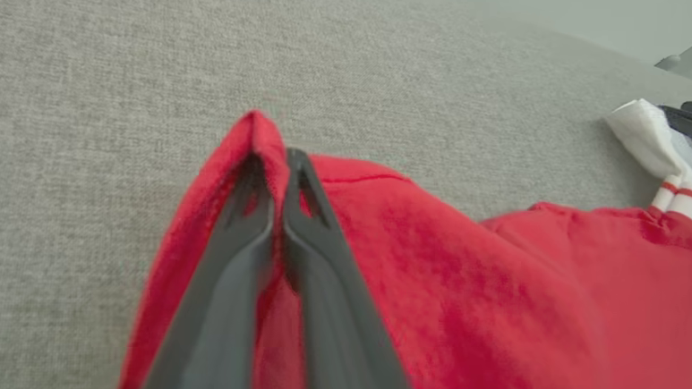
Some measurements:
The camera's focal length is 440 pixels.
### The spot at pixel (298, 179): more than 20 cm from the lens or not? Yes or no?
no

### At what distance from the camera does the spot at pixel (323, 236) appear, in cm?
Roughly 8.1 cm.

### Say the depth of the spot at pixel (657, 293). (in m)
About 0.212 m.

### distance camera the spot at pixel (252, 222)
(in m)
Close to 0.081 m.

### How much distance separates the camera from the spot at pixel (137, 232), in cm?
I'd estimate 11.0 cm.

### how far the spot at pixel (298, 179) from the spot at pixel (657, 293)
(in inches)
Just about 7.3 in.

